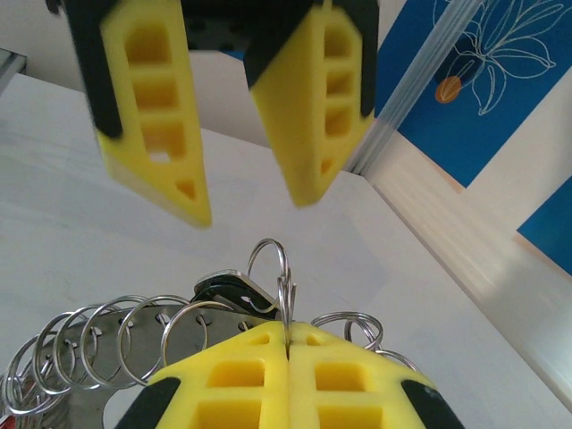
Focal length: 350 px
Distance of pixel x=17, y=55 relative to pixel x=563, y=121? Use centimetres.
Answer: 88.0 cm.
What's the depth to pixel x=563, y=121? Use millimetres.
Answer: 562 mm.
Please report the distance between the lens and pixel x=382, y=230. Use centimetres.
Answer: 66.0 cm.
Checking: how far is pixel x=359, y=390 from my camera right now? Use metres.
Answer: 0.070 m.
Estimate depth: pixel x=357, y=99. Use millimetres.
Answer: 118 mm.
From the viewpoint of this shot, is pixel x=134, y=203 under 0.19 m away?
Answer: No.
